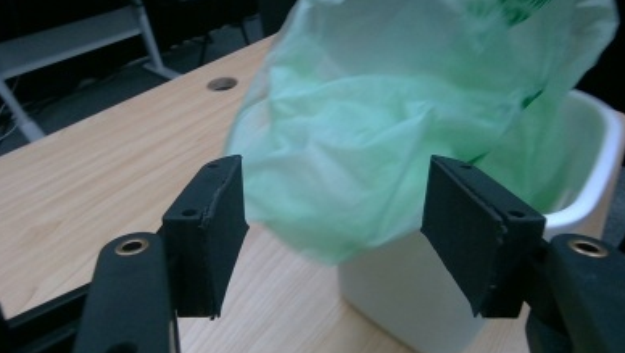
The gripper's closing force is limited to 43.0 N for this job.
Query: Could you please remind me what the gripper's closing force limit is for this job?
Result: 43.0 N
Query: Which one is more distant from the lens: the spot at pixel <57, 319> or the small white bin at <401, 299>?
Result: small white bin at <401, 299>
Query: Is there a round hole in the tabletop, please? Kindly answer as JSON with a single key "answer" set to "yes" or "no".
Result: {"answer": "yes"}
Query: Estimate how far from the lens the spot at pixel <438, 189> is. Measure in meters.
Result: 0.098
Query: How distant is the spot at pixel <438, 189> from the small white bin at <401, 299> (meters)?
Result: 0.138
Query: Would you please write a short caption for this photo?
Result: Gripper facing a green-lined white bin
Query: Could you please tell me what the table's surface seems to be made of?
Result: Light-coloured wood or wood laminate
